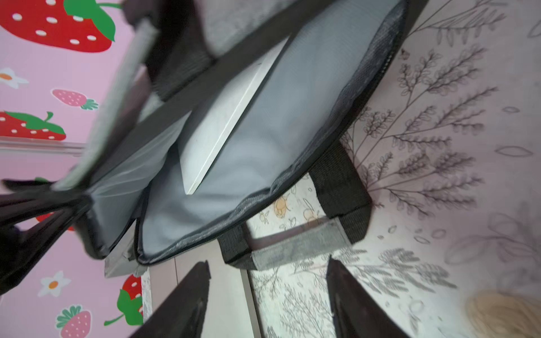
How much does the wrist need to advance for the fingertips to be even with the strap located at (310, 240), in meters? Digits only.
0.053

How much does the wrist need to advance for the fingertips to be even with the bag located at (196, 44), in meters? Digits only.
0.020

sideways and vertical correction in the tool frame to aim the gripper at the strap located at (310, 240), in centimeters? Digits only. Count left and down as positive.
-3.5, 3.4

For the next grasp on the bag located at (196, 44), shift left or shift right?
left

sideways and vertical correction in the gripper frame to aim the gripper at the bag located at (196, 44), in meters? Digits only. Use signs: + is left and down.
0.027, -0.094

